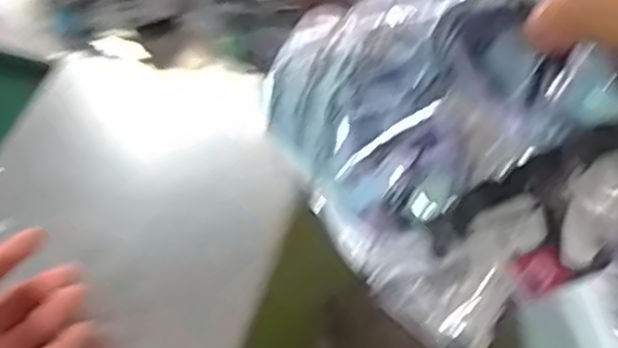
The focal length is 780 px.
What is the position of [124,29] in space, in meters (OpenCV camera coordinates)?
(-0.166, -0.131, 0.703)

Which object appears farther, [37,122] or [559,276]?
[37,122]

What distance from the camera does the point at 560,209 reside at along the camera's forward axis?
0.281 m

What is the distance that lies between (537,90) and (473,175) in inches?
1.50

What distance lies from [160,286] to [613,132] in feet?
1.256

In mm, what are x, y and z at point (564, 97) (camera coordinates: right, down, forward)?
(88, -26, 263)

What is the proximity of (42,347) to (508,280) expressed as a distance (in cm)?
34.7

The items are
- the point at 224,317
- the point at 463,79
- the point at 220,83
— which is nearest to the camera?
the point at 463,79

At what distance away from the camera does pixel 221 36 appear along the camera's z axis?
28.61 inches

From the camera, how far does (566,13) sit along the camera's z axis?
0.260m

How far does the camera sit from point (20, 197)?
0.622 m

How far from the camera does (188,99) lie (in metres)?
0.685

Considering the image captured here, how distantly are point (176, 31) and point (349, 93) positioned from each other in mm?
421

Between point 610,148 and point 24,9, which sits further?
point 24,9

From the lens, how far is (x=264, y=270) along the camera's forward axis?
0.571 metres

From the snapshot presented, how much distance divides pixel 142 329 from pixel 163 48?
285 mm

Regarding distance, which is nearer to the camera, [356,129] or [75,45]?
[356,129]

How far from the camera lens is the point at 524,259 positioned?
0.975 feet

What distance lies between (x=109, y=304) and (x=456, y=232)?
326 mm

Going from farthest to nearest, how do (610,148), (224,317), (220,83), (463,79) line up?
(220,83)
(224,317)
(463,79)
(610,148)

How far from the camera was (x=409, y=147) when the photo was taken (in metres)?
0.296

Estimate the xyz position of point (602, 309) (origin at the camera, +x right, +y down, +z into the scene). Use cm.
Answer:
(23.3, 10.8, 61.3)

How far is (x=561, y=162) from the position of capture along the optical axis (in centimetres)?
27.3
